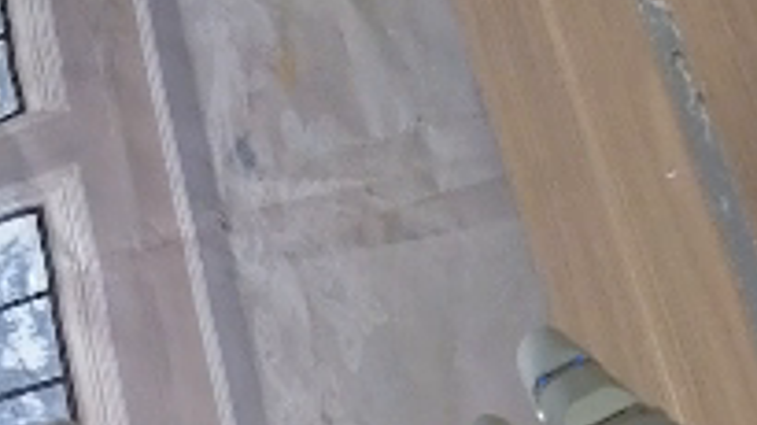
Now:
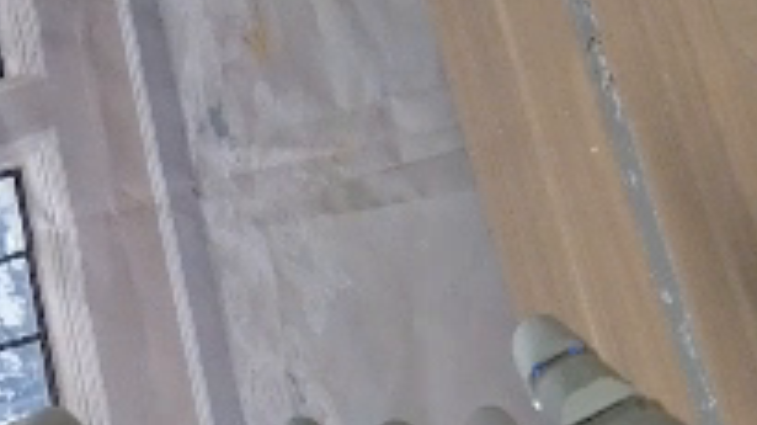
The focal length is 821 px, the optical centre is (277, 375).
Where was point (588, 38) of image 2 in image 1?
[669, 53]
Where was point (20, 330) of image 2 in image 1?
[42, 373]
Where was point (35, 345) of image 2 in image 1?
[57, 388]
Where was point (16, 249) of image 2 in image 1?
[38, 288]
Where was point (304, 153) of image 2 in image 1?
[335, 183]
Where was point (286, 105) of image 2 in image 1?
[315, 134]
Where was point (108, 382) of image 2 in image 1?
out of view
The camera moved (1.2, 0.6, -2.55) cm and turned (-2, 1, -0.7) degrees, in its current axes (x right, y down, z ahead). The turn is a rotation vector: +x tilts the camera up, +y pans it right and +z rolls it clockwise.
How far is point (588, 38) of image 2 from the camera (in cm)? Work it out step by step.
Match in image 1: (669, 53)
Lens distortion: small, but non-square pixels can throw off triangulation
Depth by eye ≈ 27.5 cm
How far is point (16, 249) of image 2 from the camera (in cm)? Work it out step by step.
Match in image 1: (38, 288)
Lens distortion: small, but non-square pixels can throw off triangulation
Depth by eye ≈ 57.5 cm
